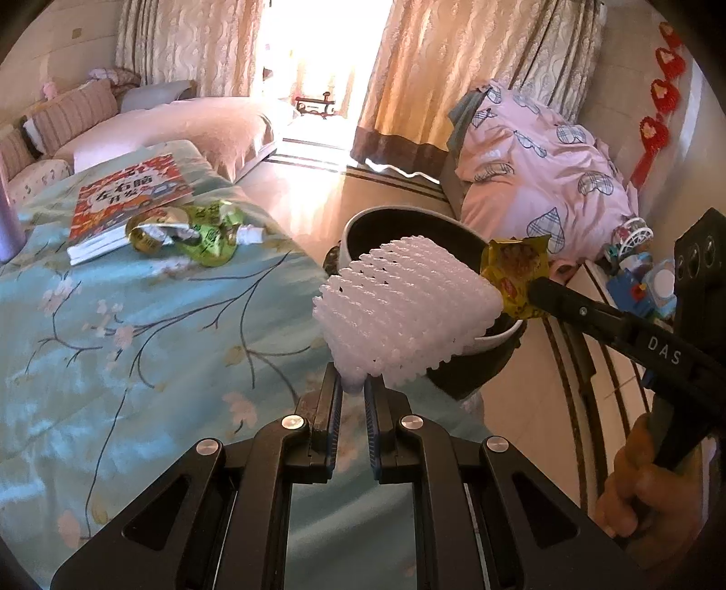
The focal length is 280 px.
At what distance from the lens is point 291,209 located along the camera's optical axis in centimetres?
118.8

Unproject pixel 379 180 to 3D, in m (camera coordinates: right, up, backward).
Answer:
(0.179, 0.719, -1.605)

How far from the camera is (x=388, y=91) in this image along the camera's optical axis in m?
1.36

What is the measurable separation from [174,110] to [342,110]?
208.5 cm

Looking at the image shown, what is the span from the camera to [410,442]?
0.07 meters

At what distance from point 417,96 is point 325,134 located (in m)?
0.98

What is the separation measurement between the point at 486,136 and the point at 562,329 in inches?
39.38

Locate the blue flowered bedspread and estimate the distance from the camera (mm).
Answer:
[136,345], 168 mm

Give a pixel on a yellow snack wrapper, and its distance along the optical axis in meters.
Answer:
(517,268), 0.136 meters

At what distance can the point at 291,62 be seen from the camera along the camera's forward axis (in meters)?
2.21

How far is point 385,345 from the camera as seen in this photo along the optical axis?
0.09 metres

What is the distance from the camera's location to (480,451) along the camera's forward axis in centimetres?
6.2

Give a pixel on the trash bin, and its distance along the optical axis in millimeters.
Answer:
[363, 223], 292 millimeters

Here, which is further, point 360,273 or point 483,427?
point 483,427

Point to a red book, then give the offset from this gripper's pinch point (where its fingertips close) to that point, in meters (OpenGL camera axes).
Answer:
[127,200], offset (-0.257, 0.148, -0.102)

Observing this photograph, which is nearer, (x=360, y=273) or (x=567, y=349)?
(x=360, y=273)

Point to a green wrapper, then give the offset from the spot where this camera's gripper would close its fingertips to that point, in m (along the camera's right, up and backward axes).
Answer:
[204,229], offset (-0.135, 0.099, -0.100)

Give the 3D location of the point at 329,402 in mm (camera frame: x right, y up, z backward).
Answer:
(-7, -35, -90)

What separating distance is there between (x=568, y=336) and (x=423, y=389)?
4.146 ft

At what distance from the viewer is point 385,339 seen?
0.09 meters

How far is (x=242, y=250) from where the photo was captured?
246 millimetres

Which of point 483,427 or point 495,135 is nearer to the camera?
point 483,427
